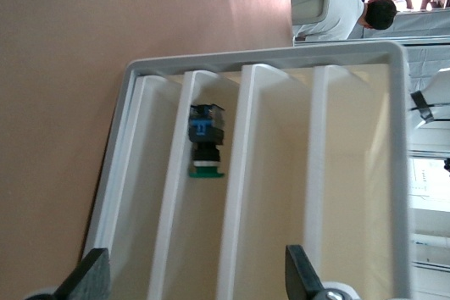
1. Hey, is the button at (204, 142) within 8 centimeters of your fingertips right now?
No
